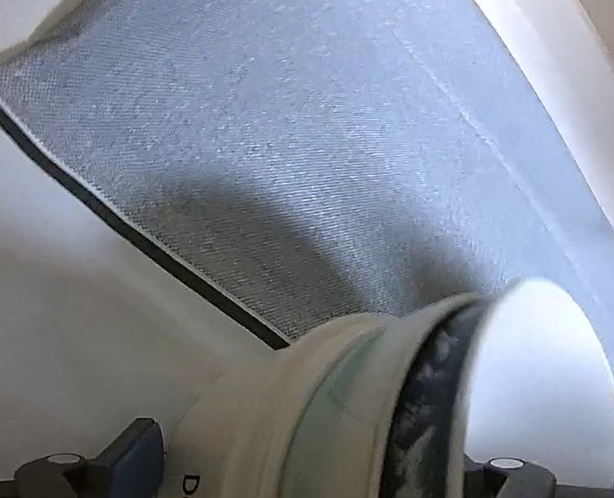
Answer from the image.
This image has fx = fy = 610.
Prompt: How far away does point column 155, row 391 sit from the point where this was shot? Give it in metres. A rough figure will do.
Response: Somewhere near 0.16 m.

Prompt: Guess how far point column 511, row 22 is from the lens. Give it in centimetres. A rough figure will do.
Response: Maybe 48 cm.

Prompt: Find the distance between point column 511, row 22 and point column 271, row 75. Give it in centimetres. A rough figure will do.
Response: Just about 34 cm.

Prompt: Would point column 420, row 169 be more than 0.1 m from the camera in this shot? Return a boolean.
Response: true

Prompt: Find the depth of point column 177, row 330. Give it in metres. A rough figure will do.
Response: That's 0.17 m.

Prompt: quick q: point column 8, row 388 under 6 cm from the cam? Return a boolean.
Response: false

